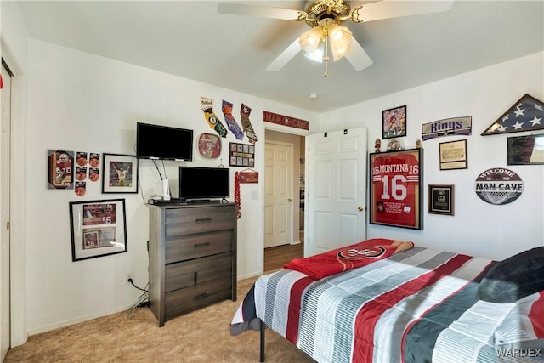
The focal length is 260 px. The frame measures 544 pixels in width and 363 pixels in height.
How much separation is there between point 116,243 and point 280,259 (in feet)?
8.21

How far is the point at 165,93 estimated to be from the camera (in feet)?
8.84

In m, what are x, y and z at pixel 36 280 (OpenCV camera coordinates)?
(-1.89, 0.80, 2.07)

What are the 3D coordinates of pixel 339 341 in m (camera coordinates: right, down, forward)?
(0.31, 0.74, 1.19)

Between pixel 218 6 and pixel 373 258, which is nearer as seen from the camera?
pixel 218 6

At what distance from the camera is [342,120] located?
3.87 m

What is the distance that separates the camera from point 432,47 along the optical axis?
7.04 feet

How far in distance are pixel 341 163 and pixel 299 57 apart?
1.73m

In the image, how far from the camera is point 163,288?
86.8 inches

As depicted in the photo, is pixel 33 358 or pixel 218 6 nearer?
pixel 218 6

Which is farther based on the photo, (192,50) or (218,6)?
(192,50)

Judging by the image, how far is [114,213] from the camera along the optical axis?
2398 mm

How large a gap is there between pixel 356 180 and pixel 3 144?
346cm

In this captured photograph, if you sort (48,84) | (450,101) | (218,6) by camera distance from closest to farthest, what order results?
(218,6)
(48,84)
(450,101)

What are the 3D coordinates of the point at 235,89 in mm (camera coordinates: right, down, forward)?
(-453, -1124, 3154)

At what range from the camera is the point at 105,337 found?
6.59 feet

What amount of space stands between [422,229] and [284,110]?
2330mm

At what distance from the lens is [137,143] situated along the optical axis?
2305 mm

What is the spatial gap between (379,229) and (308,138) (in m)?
1.68

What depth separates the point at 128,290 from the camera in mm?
2477

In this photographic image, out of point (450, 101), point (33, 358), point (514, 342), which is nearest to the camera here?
point (514, 342)

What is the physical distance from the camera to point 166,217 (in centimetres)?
222

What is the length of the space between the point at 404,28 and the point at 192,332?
2.84m
